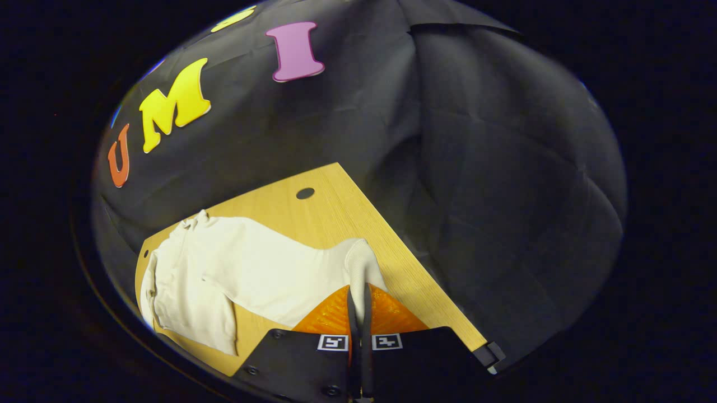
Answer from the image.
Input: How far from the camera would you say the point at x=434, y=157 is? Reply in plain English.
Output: In this image, the depth of the point at x=434, y=157 is roughly 0.576 meters.
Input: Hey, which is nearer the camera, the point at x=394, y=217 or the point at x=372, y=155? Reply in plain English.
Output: For the point at x=394, y=217 versus the point at x=372, y=155, closer to the camera is the point at x=372, y=155.
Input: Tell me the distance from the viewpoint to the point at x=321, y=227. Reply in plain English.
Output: The distance between the lens and the point at x=321, y=227 is 0.376 meters.
